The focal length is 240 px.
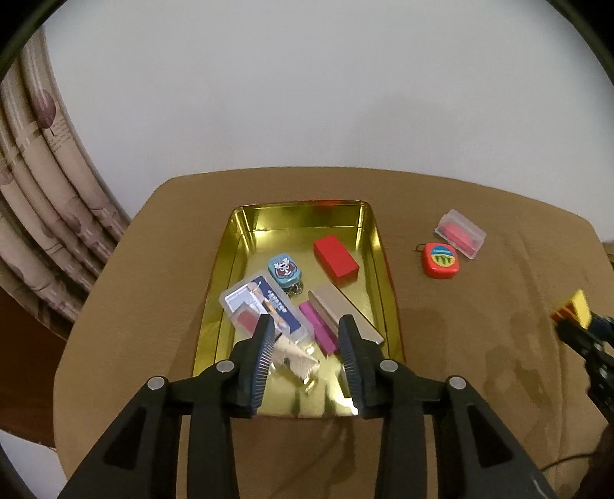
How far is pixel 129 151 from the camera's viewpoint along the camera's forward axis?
423mm

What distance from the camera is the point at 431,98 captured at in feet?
0.95

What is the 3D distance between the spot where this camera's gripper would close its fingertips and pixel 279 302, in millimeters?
93

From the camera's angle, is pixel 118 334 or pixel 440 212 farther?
pixel 440 212

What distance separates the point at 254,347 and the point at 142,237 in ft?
1.29

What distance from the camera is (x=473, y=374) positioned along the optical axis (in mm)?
199

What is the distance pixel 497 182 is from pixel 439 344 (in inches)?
15.15

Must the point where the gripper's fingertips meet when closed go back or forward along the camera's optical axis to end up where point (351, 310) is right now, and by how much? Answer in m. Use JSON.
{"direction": "forward", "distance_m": 0.072}

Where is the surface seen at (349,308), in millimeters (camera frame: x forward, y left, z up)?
(205, -40, -46)

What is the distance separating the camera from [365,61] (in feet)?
0.90

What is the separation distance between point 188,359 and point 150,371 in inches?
2.35

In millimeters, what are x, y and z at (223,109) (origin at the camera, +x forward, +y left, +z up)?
(358, 151, 273)

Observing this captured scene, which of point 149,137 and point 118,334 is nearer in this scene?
point 118,334

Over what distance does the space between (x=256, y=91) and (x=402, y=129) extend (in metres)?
0.27

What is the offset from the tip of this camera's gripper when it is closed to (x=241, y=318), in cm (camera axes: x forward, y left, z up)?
(6.0, 5.3, -1.8)

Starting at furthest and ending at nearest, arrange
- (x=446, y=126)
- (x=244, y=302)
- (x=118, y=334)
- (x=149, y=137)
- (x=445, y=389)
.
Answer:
1. (x=149, y=137)
2. (x=446, y=126)
3. (x=118, y=334)
4. (x=244, y=302)
5. (x=445, y=389)

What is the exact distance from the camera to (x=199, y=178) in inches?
18.22

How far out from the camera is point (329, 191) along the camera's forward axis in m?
0.40

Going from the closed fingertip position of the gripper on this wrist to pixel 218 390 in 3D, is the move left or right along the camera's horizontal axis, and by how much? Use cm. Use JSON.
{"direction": "left", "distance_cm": 2.8}

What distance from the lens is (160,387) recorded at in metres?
0.06

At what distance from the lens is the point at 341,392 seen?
20.0cm

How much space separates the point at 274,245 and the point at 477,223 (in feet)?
1.16

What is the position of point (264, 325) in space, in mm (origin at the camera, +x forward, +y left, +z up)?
(105, 18, -32)

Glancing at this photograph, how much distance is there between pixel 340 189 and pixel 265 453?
0.40m

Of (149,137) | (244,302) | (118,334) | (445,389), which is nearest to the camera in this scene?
(445,389)

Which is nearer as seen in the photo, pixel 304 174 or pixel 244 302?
pixel 244 302

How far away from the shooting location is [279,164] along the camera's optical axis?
1.484ft
